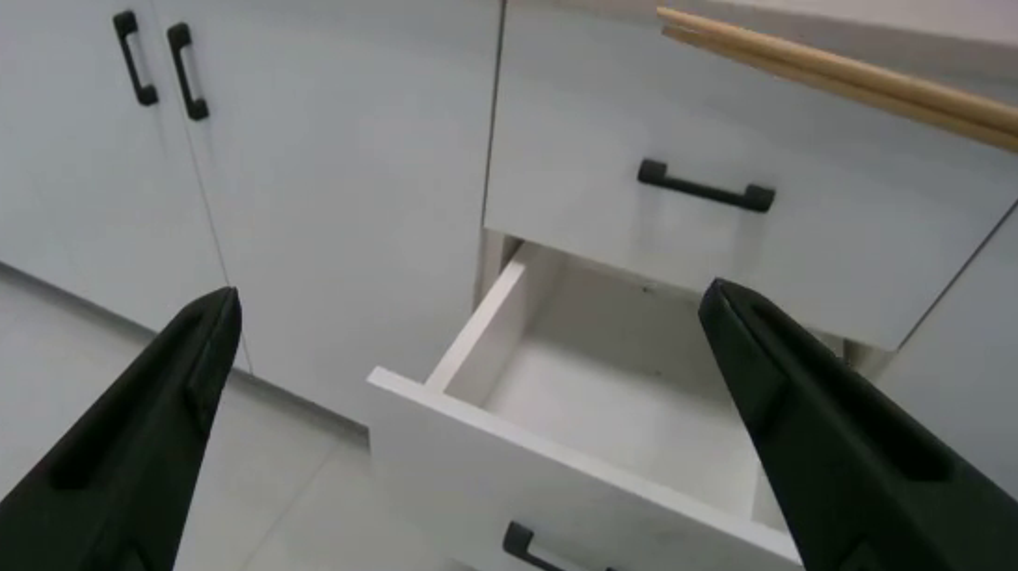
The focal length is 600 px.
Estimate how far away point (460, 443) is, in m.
0.446
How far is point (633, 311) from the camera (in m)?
0.771
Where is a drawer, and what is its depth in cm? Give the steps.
Pixel: (616, 99)
Edge pixels: (498, 103), (972, 252)
Size in pixels = √((972 - 498)² + (252 - 103)²) = 497 px
Actual size ≈ 37.8 cm
Depth = focal length × actual size / size in pixels = 600 × 37.8 / 497 = 45.6 cm
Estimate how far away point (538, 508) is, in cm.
45.5
